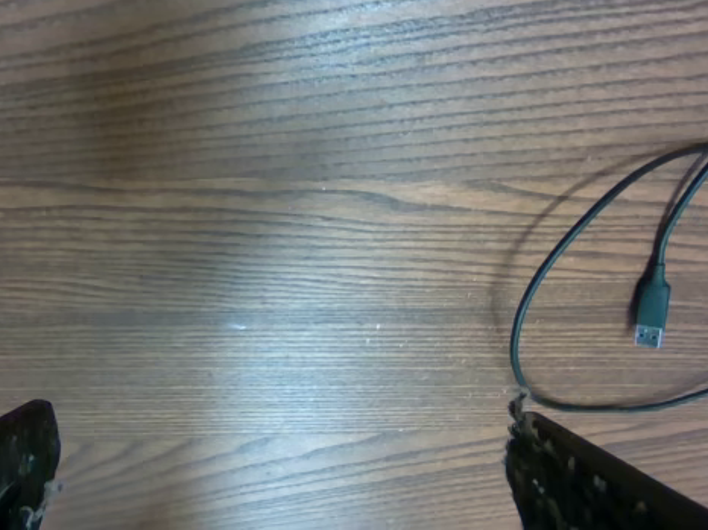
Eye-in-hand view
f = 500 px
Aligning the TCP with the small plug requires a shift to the right.
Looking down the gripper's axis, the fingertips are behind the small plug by 169mm.
